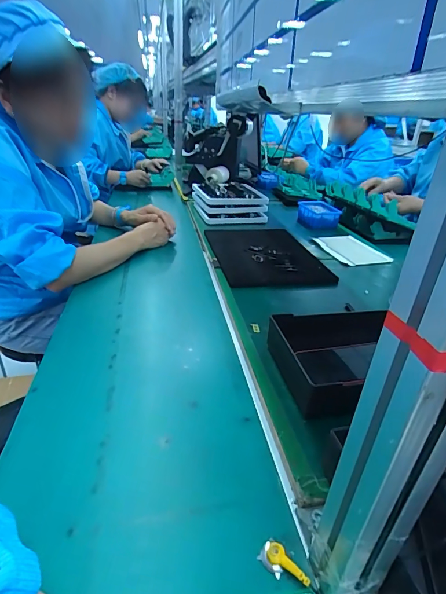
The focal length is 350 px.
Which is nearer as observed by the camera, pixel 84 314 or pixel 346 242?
pixel 84 314

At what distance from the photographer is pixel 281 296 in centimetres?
72.1

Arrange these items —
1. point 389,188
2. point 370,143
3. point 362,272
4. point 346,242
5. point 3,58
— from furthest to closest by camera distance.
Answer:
point 370,143 → point 389,188 → point 346,242 → point 362,272 → point 3,58

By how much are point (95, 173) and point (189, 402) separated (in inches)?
48.41

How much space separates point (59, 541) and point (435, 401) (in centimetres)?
33.4

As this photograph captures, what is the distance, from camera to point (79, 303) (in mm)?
674

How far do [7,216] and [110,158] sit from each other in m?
0.967

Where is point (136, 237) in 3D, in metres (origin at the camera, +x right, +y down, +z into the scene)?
(-0.215, -0.147, 0.866)

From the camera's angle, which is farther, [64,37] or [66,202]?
[66,202]

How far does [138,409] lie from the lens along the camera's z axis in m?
0.455

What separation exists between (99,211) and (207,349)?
27.91 inches

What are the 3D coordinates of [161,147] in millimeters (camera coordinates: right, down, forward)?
(-433, -1050, 2449)

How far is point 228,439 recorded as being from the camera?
0.423 m

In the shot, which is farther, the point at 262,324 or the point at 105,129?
the point at 105,129

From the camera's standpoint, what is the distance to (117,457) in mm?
394

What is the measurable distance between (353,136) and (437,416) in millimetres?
1841

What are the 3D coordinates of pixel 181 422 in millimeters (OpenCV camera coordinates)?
(-52, 160, 443)

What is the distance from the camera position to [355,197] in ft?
3.802

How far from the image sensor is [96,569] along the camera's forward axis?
30.0 cm

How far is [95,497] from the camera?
0.353m

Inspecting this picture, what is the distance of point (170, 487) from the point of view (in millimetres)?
370

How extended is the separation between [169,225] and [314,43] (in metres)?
0.665

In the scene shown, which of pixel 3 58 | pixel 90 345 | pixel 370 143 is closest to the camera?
pixel 90 345
